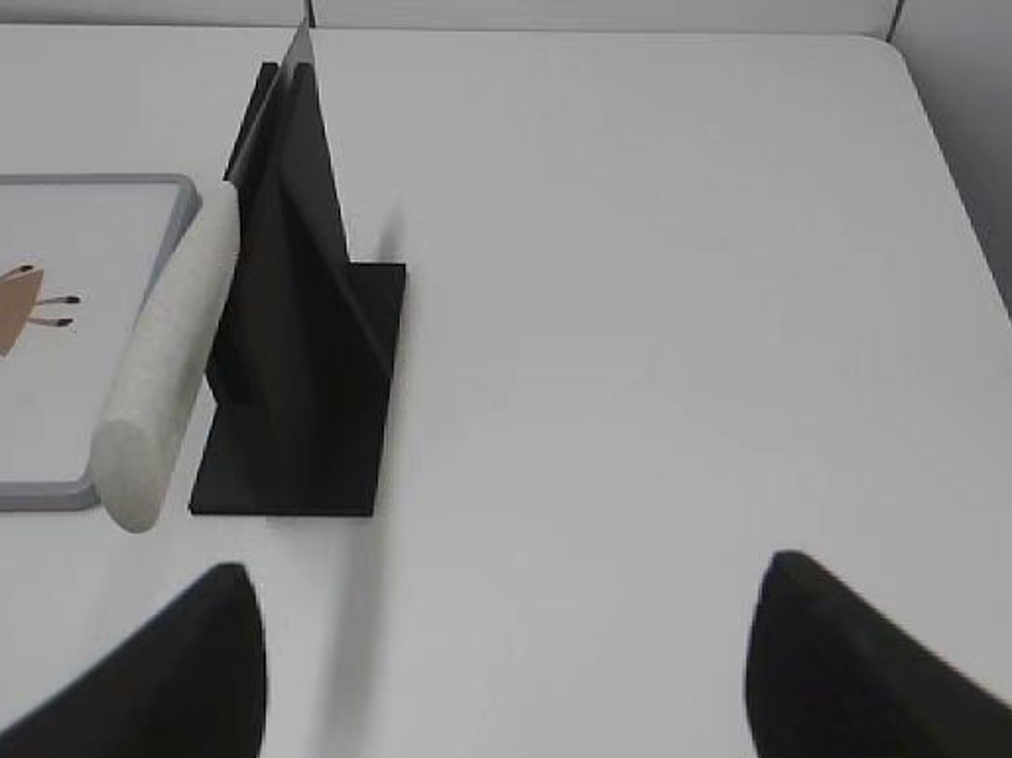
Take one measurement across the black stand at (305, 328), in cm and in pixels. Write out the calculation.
True size ≈ 16.9 cm
Edge pixels: (284, 515), (327, 145)
Size in pixels = √((327 - 284)² + (515 - 145)²) = 372 px
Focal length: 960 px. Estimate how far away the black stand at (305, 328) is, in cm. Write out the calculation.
Depth = focal length · true size / size in pixels = 960 · 16.9 / 372 = 43.6 cm
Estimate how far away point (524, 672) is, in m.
0.37
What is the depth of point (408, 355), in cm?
46.6
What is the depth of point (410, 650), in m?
0.37
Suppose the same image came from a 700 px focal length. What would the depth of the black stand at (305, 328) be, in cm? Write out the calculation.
Depth = focal length · true size / size in pixels = 700 · 16.9 / 372 = 31.8 cm
